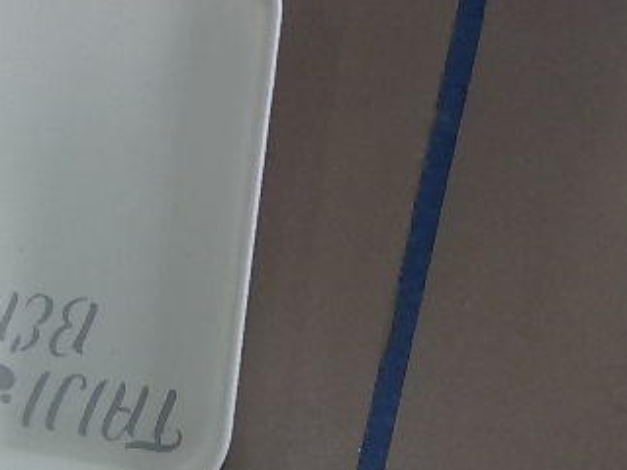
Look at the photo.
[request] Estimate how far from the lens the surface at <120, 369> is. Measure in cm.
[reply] 35.0 centimetres.
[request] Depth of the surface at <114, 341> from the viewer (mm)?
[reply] 349 millimetres.
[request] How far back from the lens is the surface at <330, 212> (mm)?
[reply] 345 millimetres.
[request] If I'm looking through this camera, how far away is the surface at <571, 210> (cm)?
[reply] 34.5 centimetres.
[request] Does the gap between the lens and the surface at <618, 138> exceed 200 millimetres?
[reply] Yes.
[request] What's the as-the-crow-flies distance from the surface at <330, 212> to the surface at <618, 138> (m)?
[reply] 0.108 metres.
